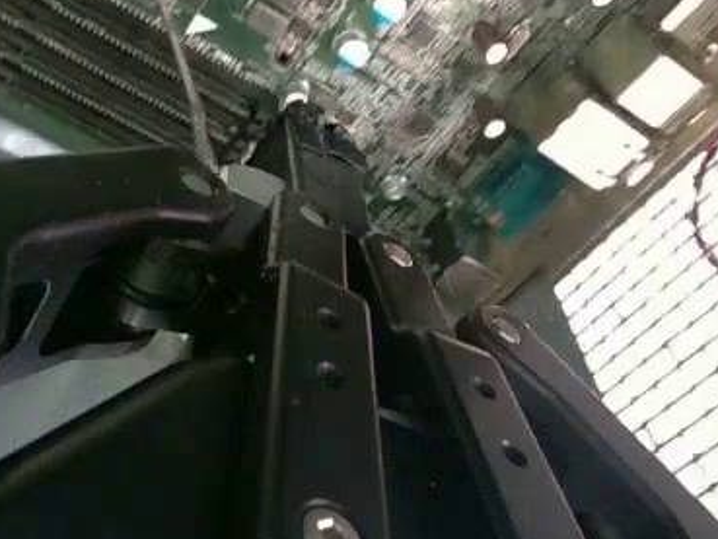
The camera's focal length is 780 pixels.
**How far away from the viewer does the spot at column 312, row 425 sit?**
~7.5 cm.

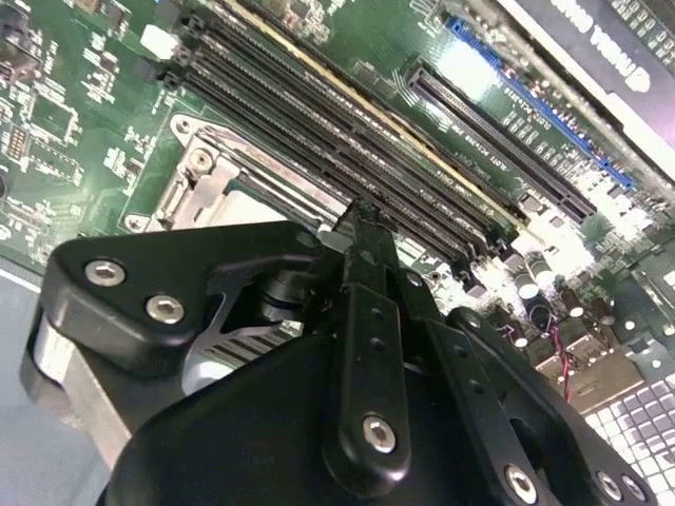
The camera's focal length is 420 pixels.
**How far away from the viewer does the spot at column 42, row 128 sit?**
~16.7 cm.

